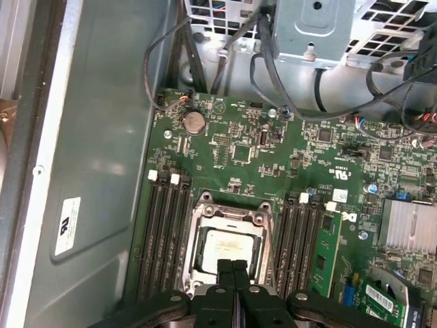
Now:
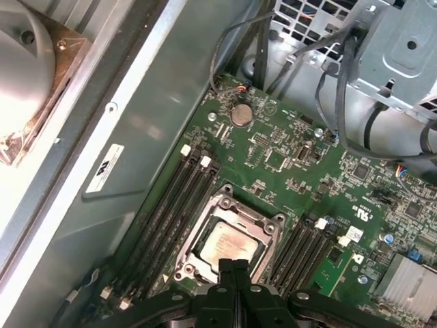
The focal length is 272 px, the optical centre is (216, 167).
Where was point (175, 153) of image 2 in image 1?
[145, 181]
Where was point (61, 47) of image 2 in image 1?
[4, 119]
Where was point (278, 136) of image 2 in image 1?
[235, 130]
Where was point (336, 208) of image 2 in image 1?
[314, 178]
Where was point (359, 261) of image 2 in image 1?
[353, 219]
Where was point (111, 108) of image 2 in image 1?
[39, 172]
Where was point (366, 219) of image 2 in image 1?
[346, 178]
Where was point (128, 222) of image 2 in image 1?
[124, 262]
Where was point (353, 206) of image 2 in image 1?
[329, 170]
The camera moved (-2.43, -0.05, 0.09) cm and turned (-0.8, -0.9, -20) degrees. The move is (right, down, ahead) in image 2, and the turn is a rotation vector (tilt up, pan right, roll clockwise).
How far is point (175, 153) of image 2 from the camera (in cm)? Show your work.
Match in image 1: (145, 181)
Lens distortion: small
With the camera's turn undone = (145, 181) rotated by (0.8, 0.9, 20) degrees = (150, 153)
Shift in x = 150 - 175 = -25 px
Pixels from centre = 150 - 216 = -66 px
Depth = (focal length * move right - pixels from centre * move ahead) / shift = (272 * (-2.43) - (-66) * 0.09) / (-25) = (-660.96 - (-5.94)) / (-25) = -655.02 / (-25) = 26.2 cm
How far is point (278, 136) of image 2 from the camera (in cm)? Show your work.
Match in image 1: (235, 130)
Lens distortion: small
With the camera's turn undone = (235, 130) rotated by (0.8, 0.9, 20) degrees = (251, 136)
Shift in x = 251 - 278 = -27 px
Pixels from centre = 251 - 216 = 35 px
Depth = (focal length * move right - pixels from centre * move ahead) / shift = (272 * (-2.43) - 35 * 0.09) / (-27) = (-660.96 - 3.15) / (-27) = -664.11 / (-27) = 24.6 cm
